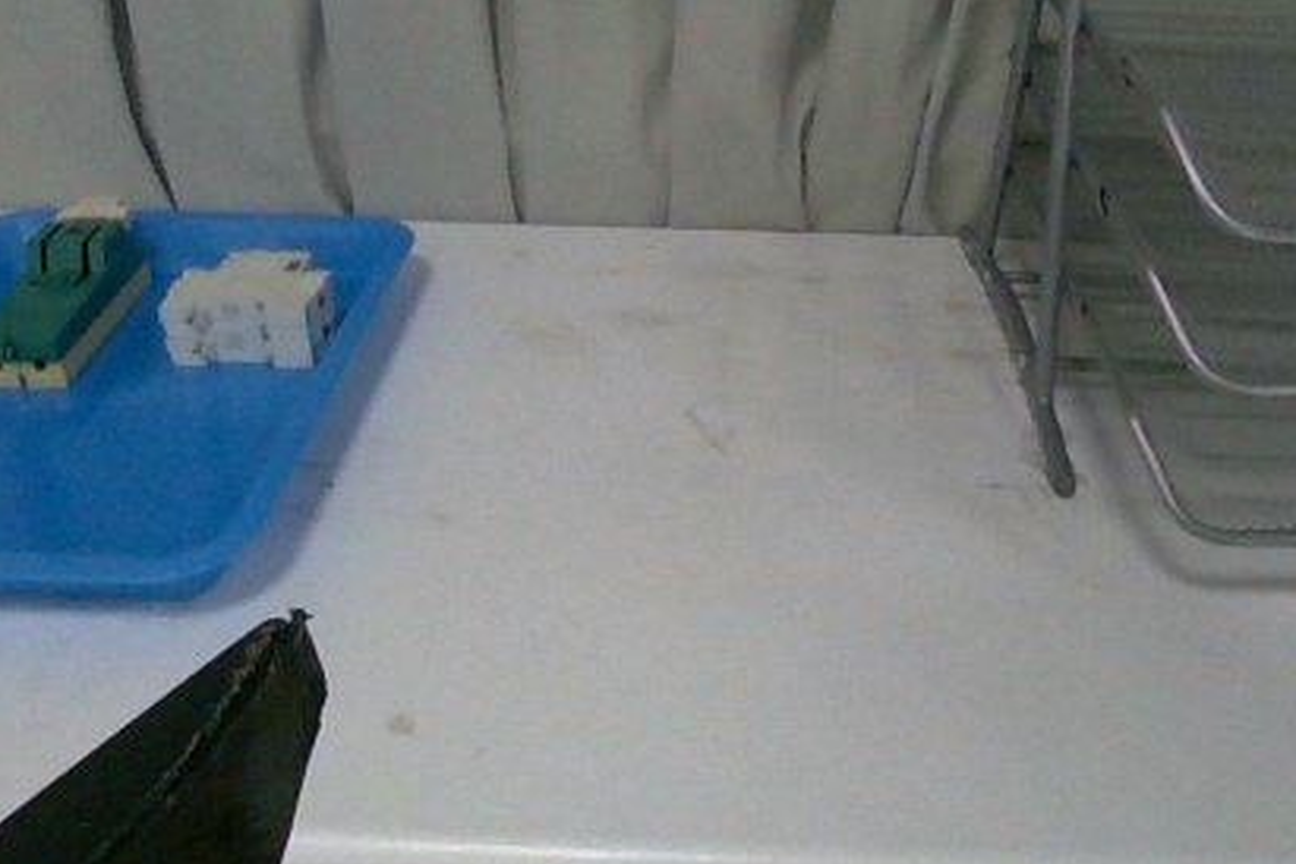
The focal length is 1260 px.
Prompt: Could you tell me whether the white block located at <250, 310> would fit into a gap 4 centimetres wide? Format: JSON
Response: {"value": false}

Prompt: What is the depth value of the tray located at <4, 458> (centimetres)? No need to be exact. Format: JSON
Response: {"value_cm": 57}

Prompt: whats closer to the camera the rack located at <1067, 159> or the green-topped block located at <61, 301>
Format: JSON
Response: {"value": "rack"}

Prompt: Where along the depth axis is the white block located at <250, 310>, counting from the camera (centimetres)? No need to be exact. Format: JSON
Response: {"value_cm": 62}

